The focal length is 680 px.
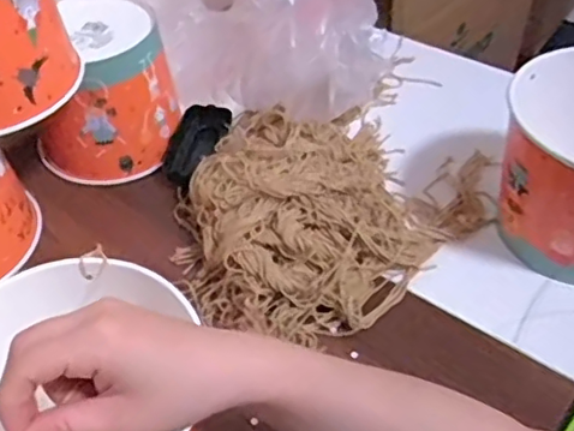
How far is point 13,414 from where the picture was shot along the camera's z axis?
291 millimetres

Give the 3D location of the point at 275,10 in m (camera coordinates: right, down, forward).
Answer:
(-0.011, -0.184, 0.600)

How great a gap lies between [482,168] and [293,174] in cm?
22.5

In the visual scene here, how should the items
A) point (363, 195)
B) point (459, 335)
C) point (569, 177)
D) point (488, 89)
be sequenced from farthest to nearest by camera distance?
point (488, 89) → point (363, 195) → point (459, 335) → point (569, 177)

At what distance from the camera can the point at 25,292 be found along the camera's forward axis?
42.1 cm

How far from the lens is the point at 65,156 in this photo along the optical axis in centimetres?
67.0

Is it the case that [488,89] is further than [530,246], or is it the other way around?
[488,89]

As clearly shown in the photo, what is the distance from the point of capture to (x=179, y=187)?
26.45 inches

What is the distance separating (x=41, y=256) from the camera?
625 mm

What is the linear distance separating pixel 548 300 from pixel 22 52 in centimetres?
48.0

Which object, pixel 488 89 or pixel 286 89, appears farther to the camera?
pixel 488 89

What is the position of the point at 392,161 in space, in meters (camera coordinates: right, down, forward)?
(0.106, -0.057, 0.708)

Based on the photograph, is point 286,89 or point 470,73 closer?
point 286,89

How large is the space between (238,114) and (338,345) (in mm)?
287

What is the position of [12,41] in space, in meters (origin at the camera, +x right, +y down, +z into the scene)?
(-0.210, -0.133, 0.495)

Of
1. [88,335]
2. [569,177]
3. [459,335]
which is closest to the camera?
[88,335]

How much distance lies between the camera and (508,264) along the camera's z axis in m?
0.619

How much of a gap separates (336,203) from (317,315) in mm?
100

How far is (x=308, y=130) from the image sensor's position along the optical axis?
67.9 centimetres

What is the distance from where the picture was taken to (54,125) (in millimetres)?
645

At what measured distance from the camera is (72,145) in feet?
2.165

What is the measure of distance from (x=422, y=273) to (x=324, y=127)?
0.178 meters

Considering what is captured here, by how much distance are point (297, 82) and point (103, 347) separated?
0.411 m
